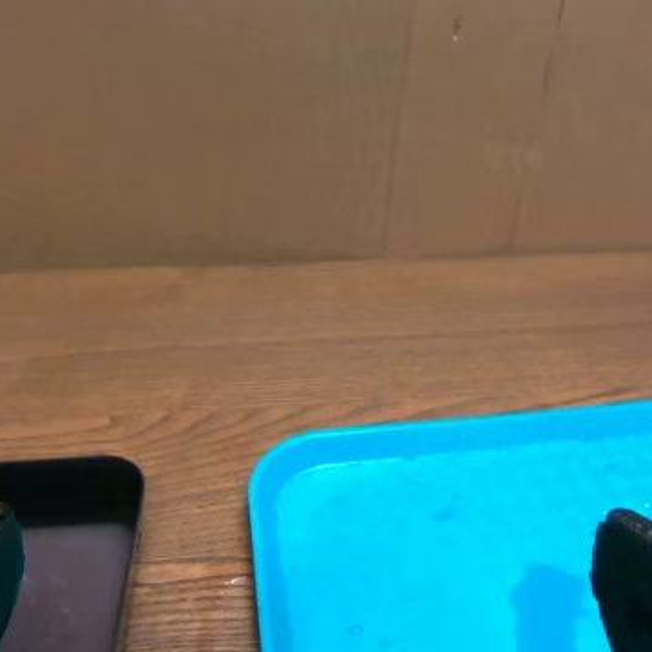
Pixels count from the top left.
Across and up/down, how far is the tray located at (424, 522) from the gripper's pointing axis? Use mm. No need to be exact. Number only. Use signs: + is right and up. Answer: (62, -158)
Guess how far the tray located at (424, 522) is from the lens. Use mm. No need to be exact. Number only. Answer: 313
